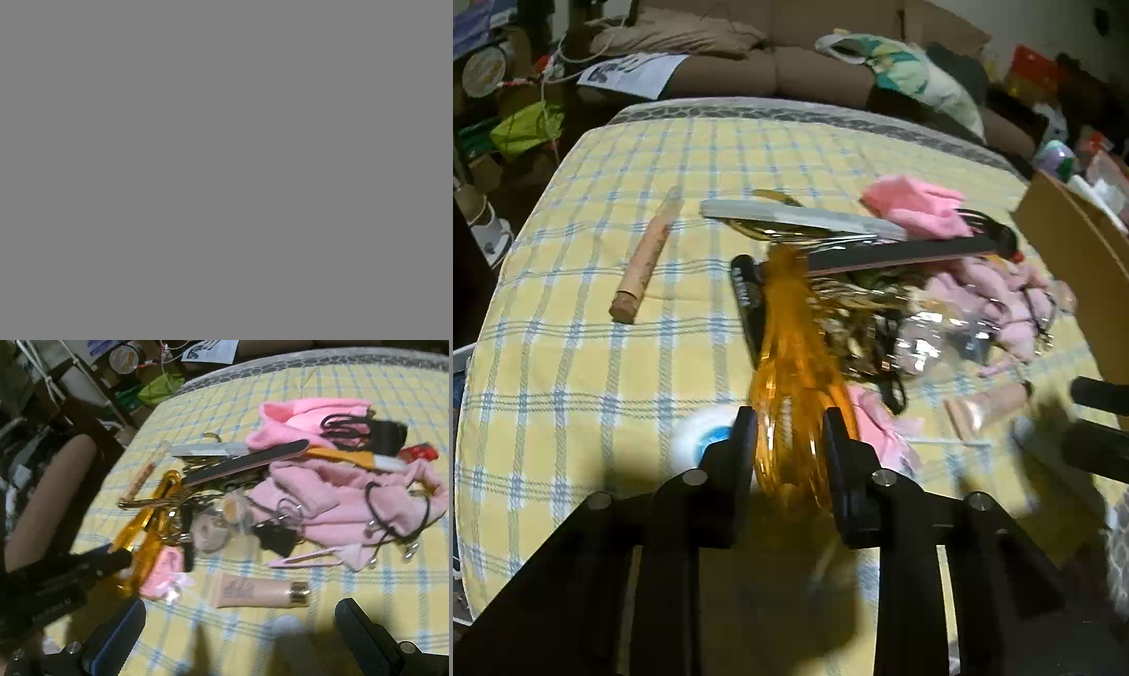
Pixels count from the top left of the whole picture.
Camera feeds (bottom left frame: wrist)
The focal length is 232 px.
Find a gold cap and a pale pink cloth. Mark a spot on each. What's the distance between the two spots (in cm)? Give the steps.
Gold cap: pixel (300, 594), depth ≈ 14.1 cm
Pale pink cloth: pixel (340, 502), depth ≈ 15.8 cm
Gap in the image plane ≈ 7.1 cm
Depth gap = 15.8 − 14.1 = 1.7 cm
Total distance = √(gap in the image plane² + depth gap²) = √(7.1² + 1.7²) = 7.3 cm
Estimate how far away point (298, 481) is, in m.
0.16
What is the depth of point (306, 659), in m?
0.13
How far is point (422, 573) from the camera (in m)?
0.13
